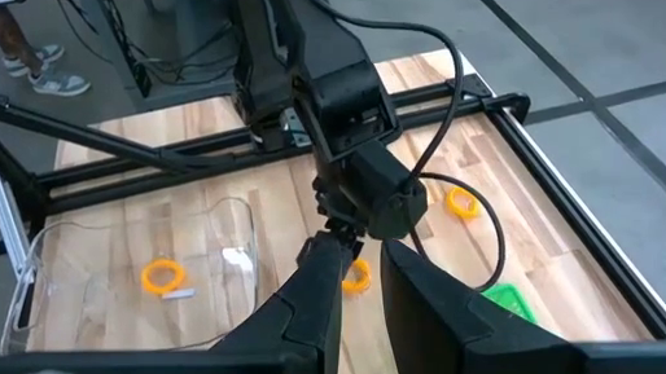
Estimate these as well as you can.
**Question:** Which one is less deep in the scene, point (642, 1) or point (312, 101)?
**Answer:** point (312, 101)

**Question:** What is the depth value of point (197, 42)? (in inches) Number only.
**Answer:** 81.0

**Question:** distance camera point (48, 212)
(in inches) Number only.
**Answer:** 24.0

**Question:** What's the camera's distance to point (231, 187)? (in inches) Number only.
**Answer:** 25.2

**Question:** Estimate the true distance between point (560, 21) and point (231, 187). (in inches) Number only.
**Answer:** 97.9

**Question:** What is the distance between point (312, 101) and point (642, 1), measured point to point? (in inches) Number only.
**Answer:** 118.5

